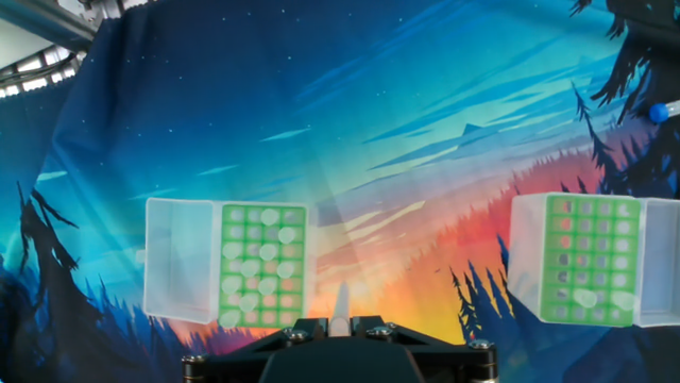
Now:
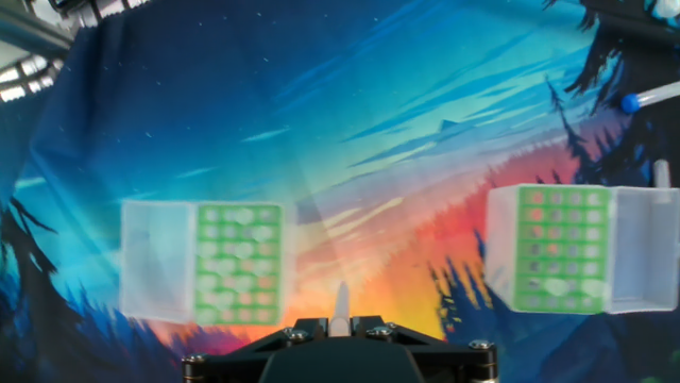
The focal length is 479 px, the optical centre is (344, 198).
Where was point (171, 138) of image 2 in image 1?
[193, 136]
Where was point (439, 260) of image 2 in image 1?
[461, 266]
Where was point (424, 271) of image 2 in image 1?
[446, 277]
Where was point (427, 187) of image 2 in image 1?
[450, 192]
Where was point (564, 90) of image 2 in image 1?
[591, 98]
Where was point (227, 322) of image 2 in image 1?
[251, 324]
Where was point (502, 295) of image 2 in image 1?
[527, 304]
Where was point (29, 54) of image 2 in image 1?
[52, 45]
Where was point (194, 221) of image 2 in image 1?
[219, 221]
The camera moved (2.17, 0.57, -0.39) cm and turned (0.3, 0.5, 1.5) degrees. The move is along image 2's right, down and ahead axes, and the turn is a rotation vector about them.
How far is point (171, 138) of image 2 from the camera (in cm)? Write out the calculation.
In image 1: (193, 136)
Lens distortion: small
Corrected for the turn = (193, 136) rotated by (-0.3, -0.5, -1.5) degrees = (187, 142)
Parallax in x = 187 - 171 = 16 px
Pixels from centre = 187 - 344 = -157 px
Depth = (focal length × move right - pixels from centre × move ahead) / parallax = (479 × 2.17 - (-157) × (-0.39)) / 16 = (1039.43 - 61.23) / 16 = 978.2 / 16 = 61.1 cm
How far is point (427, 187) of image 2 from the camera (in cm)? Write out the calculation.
In image 1: (450, 192)
Lens distortion: small
Corrected for the turn = (450, 192) rotated by (-0.3, -0.5, -1.5) degrees = (445, 192)
Parallax in x = 445 - 427 = 18 px
Pixels from centre = 445 - 344 = 101 px
Depth = (focal length × move right - pixels from centre × move ahead) / parallax = (479 × 2.17 - 101 × (-0.39)) / 18 = (1039.43 - (-39.39)) / 18 = 1078.82 / 18 = 59.9 cm
